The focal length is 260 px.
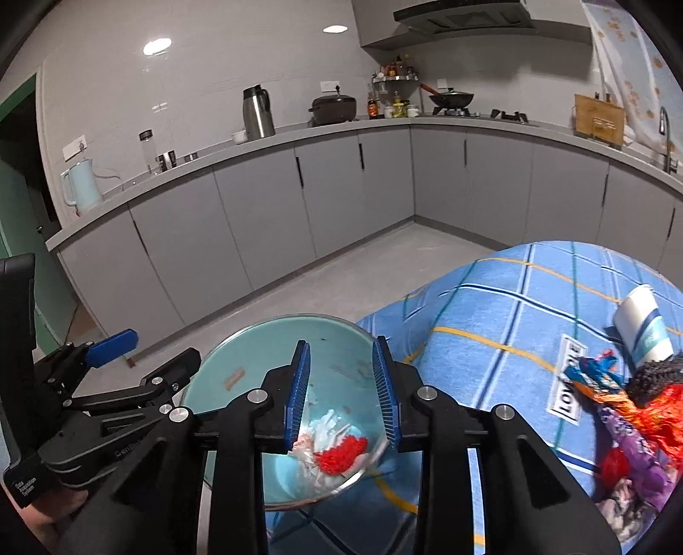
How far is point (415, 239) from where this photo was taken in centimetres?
165.7

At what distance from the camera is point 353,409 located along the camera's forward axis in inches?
14.39

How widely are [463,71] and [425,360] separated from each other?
7.043ft

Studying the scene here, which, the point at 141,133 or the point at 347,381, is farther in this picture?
the point at 141,133

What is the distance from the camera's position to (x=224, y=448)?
54 mm

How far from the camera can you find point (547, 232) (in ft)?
3.43

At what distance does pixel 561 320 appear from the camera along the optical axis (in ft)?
0.67

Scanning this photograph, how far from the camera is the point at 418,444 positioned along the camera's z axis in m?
0.06

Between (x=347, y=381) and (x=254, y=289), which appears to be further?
(x=254, y=289)

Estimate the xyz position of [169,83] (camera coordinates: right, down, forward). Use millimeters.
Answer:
(-993, -1156, 977)

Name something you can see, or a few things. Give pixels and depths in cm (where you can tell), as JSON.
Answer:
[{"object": "paper cup", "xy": [644, 328]}, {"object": "red net", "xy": [341, 454]}, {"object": "bowl", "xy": [273, 341], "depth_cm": 31.8}]

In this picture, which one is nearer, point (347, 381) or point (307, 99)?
point (347, 381)

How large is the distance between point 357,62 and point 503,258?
2.16 meters

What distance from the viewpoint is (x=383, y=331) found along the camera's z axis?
45.9 cm

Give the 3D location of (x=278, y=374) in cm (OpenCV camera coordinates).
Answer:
(-2.3, 3.6, 9.5)

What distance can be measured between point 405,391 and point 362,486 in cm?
13.0

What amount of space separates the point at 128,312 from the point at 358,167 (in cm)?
138.9

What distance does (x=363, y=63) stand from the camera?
63.89 inches
